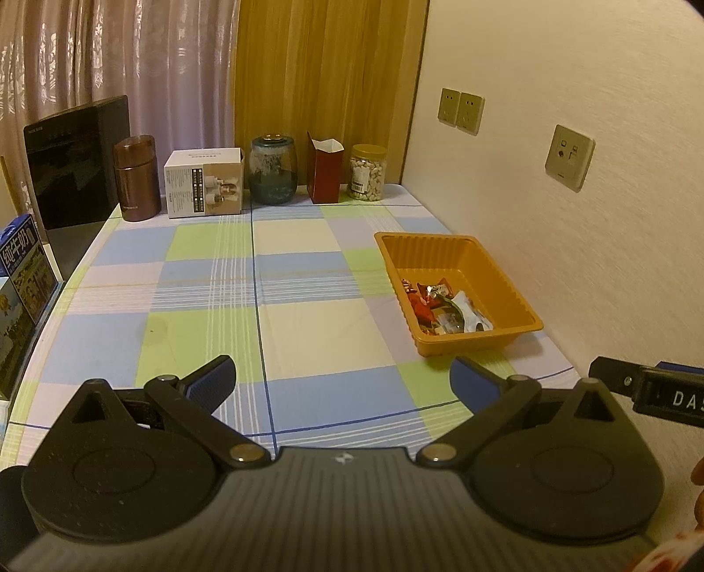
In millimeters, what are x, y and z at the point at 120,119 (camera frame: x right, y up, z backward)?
(-740, 531, -820)

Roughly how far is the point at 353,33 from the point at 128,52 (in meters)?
1.231

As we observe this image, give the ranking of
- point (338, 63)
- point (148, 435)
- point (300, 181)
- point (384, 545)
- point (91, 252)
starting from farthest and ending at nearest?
point (300, 181) → point (338, 63) → point (91, 252) → point (148, 435) → point (384, 545)

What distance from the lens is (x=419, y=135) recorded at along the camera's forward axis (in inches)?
33.69

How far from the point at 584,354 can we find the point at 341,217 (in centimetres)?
59.3

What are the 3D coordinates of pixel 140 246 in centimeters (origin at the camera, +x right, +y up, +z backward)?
(-42.0, 6.7, -59.3)

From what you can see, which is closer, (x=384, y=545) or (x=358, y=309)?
(x=384, y=545)

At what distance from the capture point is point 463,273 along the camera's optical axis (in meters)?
0.617

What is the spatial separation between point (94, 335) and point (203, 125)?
1344 millimetres

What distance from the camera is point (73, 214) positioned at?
2.576 feet

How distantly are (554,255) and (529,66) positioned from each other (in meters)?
0.349

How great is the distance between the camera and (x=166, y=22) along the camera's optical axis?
104.0 centimetres

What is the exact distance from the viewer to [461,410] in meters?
0.371

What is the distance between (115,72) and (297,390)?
1.736 metres

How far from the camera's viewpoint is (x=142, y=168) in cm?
62.2

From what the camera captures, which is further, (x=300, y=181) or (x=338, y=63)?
(x=300, y=181)

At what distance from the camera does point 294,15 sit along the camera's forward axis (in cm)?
61.6

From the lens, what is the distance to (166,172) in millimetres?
630

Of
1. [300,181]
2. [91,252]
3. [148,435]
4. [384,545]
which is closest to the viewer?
[384,545]

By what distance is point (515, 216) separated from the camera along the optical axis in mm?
555

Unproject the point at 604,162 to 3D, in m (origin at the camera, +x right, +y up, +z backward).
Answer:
(0.385, 0.171, -0.345)

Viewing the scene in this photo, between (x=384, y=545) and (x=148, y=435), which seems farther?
(x=148, y=435)

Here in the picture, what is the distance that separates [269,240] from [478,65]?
59.9cm
